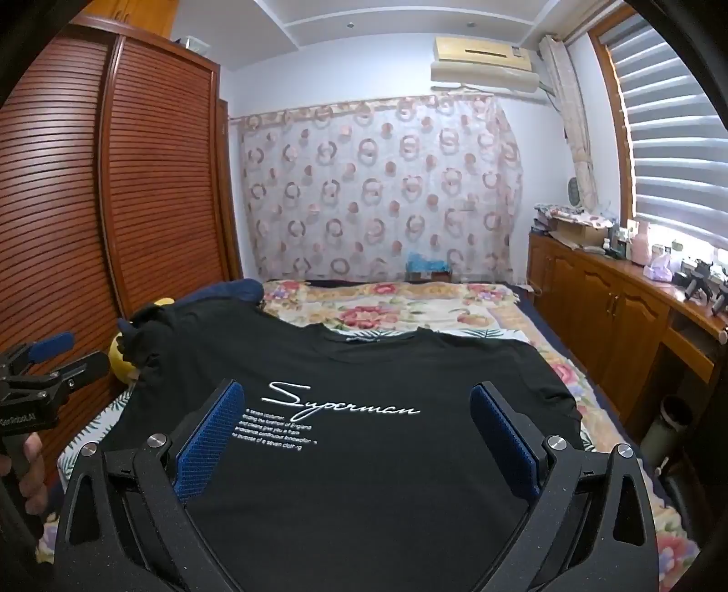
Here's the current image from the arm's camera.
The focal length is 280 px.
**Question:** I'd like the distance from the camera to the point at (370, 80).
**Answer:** 1.697 m.

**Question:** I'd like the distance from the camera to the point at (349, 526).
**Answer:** 0.177 m.

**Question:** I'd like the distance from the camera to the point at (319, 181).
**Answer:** 2.051 m.

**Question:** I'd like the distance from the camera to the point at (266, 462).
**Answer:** 0.247 m.

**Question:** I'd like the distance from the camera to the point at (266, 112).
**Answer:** 1.880 m.

